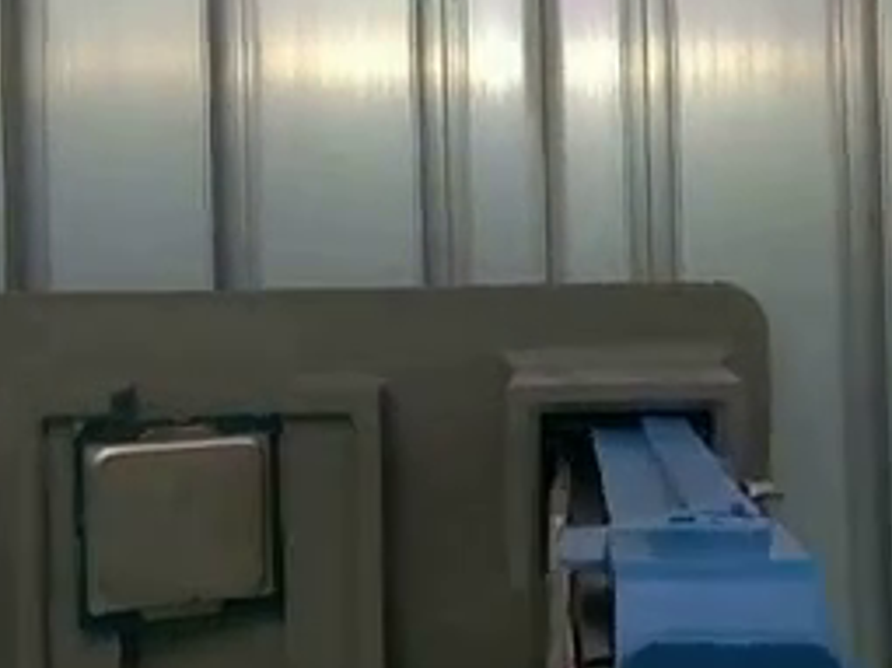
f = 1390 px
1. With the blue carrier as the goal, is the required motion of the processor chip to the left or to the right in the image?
right
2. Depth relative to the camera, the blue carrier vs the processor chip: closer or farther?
closer
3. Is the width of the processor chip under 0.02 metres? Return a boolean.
false
